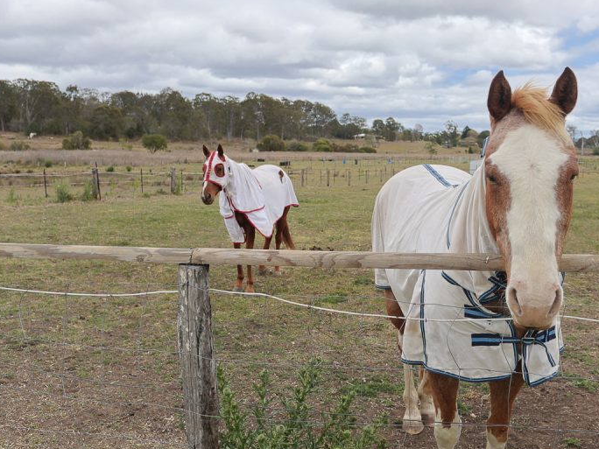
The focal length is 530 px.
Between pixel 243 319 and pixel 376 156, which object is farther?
pixel 376 156

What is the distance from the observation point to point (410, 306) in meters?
2.76

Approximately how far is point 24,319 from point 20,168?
30416 millimetres

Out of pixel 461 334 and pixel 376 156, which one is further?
pixel 376 156

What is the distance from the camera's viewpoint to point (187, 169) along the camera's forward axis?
35.4 metres

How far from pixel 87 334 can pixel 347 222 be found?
8542 mm

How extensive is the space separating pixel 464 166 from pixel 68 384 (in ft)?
138

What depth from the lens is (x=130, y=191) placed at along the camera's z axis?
22.2 metres

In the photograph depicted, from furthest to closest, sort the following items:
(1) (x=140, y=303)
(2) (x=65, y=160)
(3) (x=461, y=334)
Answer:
(2) (x=65, y=160), (1) (x=140, y=303), (3) (x=461, y=334)

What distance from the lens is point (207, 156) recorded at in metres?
8.27

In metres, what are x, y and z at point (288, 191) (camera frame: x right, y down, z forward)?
(-0.15, -0.55, 8.90)

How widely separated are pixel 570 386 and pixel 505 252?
131 inches

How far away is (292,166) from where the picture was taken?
43102 mm

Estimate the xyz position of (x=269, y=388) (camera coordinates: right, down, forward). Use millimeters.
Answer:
(-250, 1449, 4731)

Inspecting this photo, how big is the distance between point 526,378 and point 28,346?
5.11 m

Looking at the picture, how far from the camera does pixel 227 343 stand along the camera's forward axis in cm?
578

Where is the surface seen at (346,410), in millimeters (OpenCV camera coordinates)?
(241, 934, 2626)

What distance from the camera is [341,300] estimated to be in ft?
23.5

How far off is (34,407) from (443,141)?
234 ft

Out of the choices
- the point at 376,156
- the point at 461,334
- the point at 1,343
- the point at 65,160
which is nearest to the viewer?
the point at 461,334

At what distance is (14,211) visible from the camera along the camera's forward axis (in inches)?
601

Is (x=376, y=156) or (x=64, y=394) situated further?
(x=376, y=156)

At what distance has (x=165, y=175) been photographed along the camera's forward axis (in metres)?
27.6
